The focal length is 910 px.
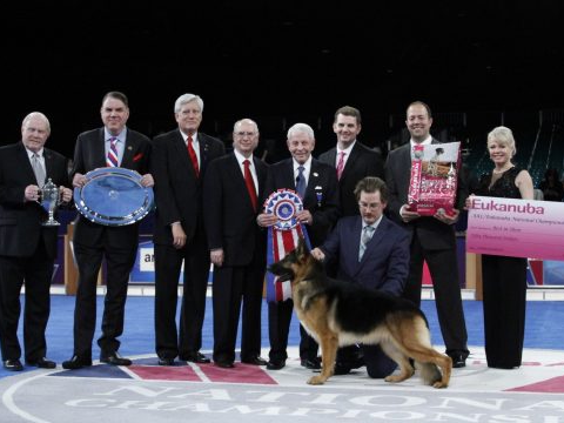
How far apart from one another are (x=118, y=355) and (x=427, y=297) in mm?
6681

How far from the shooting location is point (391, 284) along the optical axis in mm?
5979

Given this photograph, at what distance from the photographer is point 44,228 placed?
6.46 m

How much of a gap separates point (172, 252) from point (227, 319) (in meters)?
0.62

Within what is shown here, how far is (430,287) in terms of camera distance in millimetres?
12483

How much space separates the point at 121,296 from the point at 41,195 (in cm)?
90

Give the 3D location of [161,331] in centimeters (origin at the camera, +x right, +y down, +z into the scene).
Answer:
(-86, 86, 655)

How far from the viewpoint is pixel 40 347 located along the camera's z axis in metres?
6.56

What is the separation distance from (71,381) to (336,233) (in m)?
1.99

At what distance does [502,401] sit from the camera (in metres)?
5.11

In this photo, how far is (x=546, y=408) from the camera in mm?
4873

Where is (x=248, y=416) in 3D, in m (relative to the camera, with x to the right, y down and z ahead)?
(-0.17, 1.06, 4.71)

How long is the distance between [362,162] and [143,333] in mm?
3311

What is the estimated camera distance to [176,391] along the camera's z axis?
546 centimetres

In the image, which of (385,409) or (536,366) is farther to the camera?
(536,366)

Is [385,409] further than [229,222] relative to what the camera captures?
No

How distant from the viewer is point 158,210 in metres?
6.51

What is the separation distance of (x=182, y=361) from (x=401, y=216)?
6.24ft

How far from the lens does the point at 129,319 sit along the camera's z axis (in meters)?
9.96

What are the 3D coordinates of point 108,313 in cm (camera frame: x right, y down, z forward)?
(-122, 72, 646)

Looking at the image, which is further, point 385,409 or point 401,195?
point 401,195
